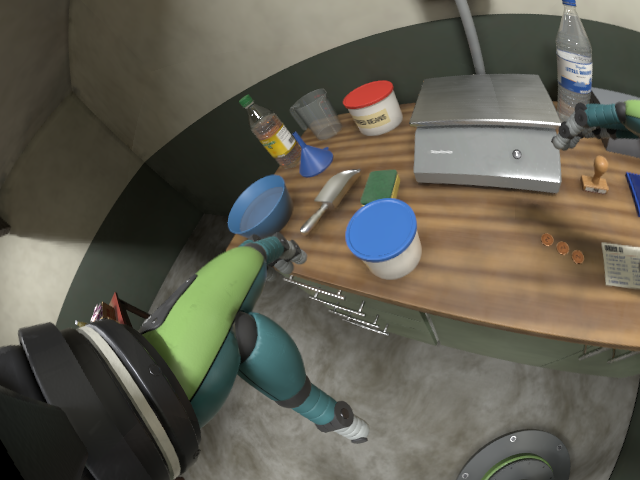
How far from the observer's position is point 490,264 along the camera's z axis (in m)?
0.330

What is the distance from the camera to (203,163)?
175.8 centimetres

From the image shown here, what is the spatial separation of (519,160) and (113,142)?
3.384m

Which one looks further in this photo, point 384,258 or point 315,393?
point 384,258

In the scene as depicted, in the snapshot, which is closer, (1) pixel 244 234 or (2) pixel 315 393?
(2) pixel 315 393

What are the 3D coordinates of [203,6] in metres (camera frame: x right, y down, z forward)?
(-0.428, -0.857, 0.554)

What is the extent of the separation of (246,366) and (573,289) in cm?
43.1

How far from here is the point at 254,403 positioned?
4.207ft

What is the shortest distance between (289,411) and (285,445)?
0.700 feet

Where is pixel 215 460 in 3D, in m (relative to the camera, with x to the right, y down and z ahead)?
(-0.714, 1.507, 1.122)

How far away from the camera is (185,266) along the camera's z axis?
2651mm

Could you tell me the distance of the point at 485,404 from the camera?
2.418 ft

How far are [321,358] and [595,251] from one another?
129.8 centimetres

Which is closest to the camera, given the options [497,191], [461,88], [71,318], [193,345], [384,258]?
[193,345]

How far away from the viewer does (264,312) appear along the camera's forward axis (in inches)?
65.29

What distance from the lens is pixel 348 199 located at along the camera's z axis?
57.4 centimetres

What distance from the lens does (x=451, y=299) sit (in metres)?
0.338

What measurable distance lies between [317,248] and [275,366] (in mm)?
448

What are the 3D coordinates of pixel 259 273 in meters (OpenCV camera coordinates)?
(-0.030, 0.016, 0.119)

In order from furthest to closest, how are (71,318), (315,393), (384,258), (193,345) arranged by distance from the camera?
(71,318)
(384,258)
(315,393)
(193,345)

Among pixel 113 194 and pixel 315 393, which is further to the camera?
pixel 113 194

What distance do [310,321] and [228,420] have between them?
919 millimetres

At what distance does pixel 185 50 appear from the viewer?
778mm
